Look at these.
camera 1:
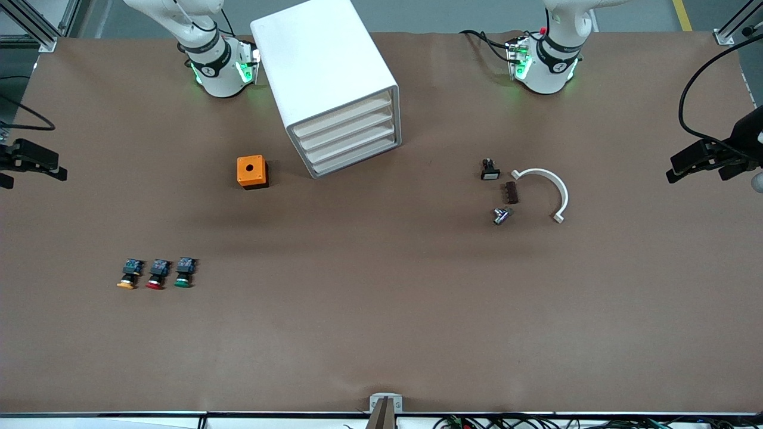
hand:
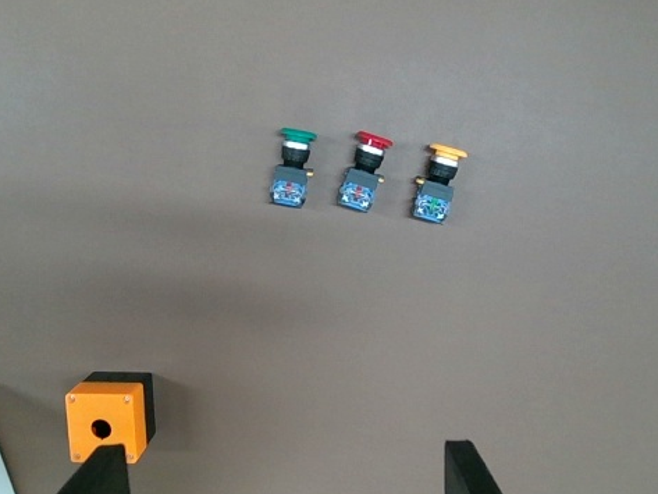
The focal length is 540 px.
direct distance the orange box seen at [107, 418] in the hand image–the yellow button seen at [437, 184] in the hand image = 42.0 centimetres.
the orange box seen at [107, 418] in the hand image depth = 55.7 centimetres.
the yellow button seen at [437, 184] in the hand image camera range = 54.9 centimetres.
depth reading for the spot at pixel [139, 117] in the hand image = 57.0 centimetres.
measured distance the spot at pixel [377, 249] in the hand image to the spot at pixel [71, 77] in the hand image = 37.4 centimetres.
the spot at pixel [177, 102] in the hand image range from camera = 56.7 centimetres.
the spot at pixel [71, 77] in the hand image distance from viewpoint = 56.5 centimetres.
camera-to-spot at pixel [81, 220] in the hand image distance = 58.9 centimetres.
